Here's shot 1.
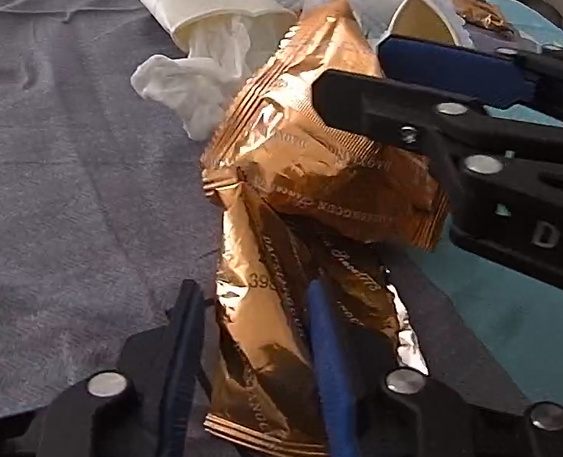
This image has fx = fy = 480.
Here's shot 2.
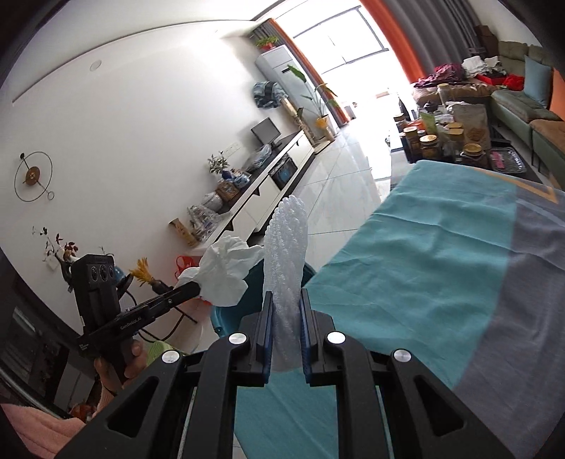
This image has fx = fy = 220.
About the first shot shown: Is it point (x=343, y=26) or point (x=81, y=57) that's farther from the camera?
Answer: Seen from the camera, of point (x=343, y=26) and point (x=81, y=57) the further one is point (x=81, y=57).
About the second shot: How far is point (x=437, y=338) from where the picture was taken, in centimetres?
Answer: Point (x=437, y=338) is at a depth of 12.9cm.
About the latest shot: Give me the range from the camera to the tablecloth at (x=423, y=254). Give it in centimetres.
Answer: The z-distance from the camera to the tablecloth at (x=423, y=254) is 18.6cm.
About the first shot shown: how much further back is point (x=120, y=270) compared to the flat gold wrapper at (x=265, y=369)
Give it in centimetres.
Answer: With the flat gold wrapper at (x=265, y=369) set to zero depth, point (x=120, y=270) sits at 4.5cm.
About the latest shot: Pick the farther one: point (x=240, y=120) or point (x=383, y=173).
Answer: Of point (x=240, y=120) and point (x=383, y=173), the one with the larger depth is point (x=240, y=120).
